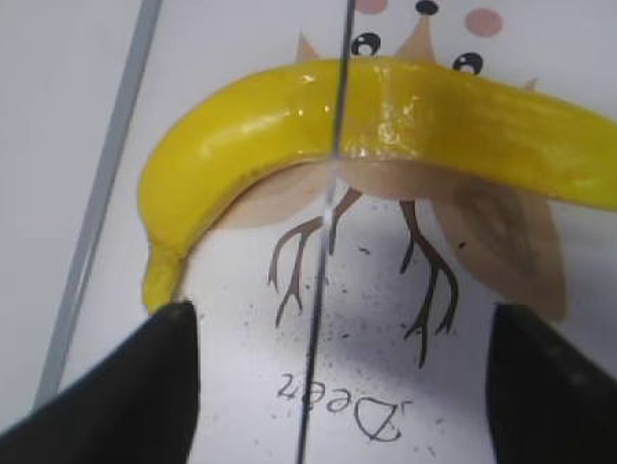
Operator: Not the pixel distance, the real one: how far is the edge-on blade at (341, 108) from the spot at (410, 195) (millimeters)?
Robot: 47 millimeters
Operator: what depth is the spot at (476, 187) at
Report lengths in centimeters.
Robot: 24.1 centimeters
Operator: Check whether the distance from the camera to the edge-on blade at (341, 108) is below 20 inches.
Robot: Yep
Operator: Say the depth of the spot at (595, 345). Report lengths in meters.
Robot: 0.235 meters
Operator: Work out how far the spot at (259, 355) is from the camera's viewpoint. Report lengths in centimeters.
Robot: 25.1 centimeters
